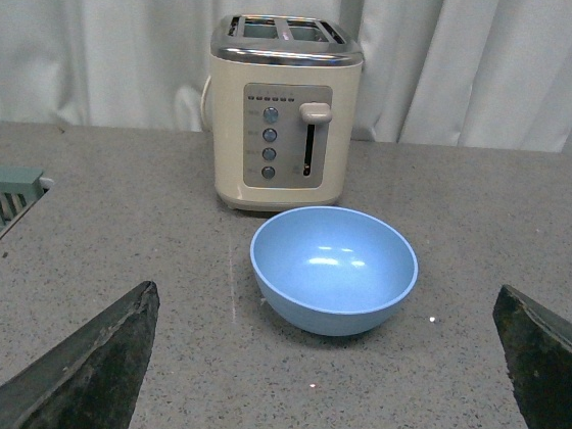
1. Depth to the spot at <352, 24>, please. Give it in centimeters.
61.3 cm, roughly.
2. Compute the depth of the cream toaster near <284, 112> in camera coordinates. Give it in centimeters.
It's about 40.7 cm away.
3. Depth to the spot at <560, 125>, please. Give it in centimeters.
Estimated at 69.5 cm.
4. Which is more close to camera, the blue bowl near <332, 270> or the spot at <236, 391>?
It's the spot at <236, 391>.
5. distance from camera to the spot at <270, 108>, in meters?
Maybe 0.404 m.
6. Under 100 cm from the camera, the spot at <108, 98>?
Yes
